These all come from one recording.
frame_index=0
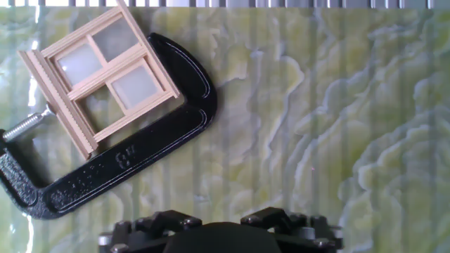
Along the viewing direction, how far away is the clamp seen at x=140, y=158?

41.0 cm

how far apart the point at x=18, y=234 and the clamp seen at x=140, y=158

19.3 cm

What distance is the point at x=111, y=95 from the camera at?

42.2 cm

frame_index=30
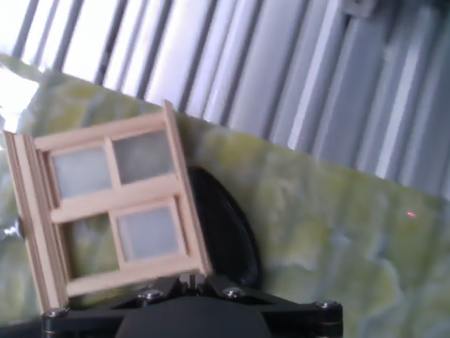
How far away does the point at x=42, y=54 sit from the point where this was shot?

38.0 cm

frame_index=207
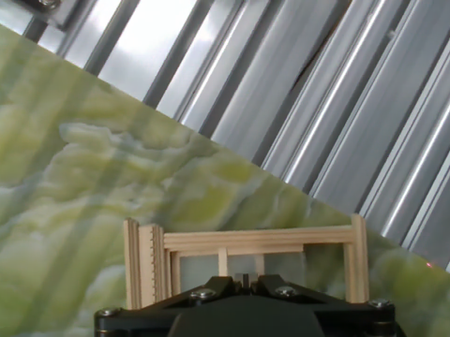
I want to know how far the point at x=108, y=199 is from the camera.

27.2 cm

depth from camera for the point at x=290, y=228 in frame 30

37.5 cm

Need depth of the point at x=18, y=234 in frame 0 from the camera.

41.8 cm

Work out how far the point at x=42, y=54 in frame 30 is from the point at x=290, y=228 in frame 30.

27.4 cm

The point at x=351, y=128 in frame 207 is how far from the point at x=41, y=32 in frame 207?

20.8 cm

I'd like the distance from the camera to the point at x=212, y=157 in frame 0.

42.4 cm

